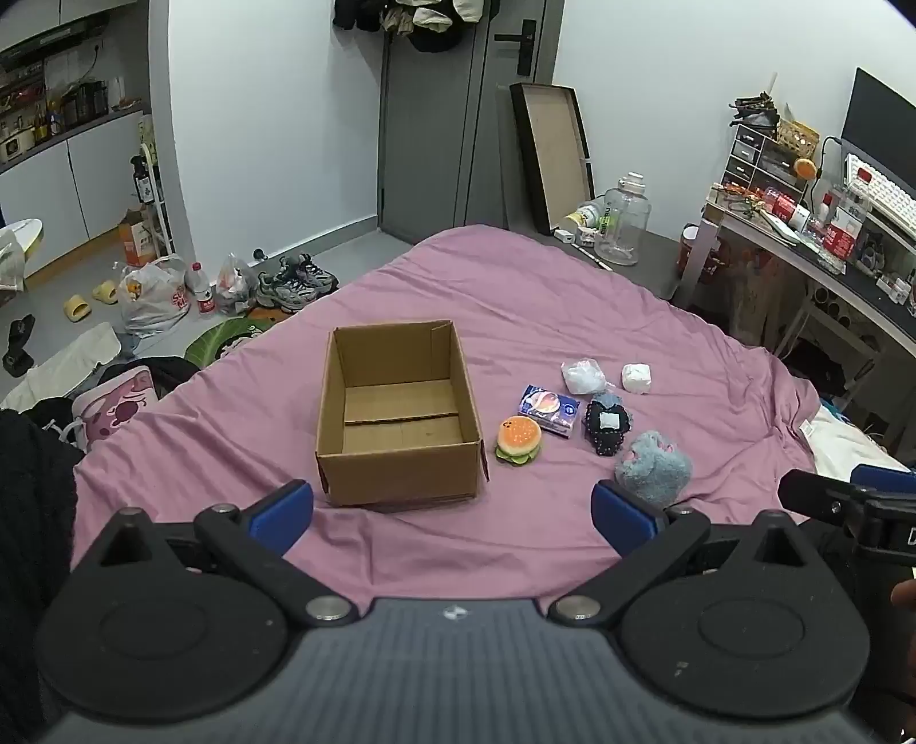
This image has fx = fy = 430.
Looking at the gripper camera image, is the burger plush at [518, 439] narrower than 4 inches?
yes
in this photo, which way does the fluffy grey-blue plush at [653, 468] have to slide to end up at the open cardboard box at [398, 412]: right or left?
left
Going by the photo, to move the open cardboard box at [398, 412] to where the white wad is, would you go right or left?
right
In terms of the image's left and right, which way does the open cardboard box at [398, 412] go to reach the blue tissue pack?
right
Horizontal position check: is the open cardboard box at [398, 412] right or left of the dark pouch in the image?
left
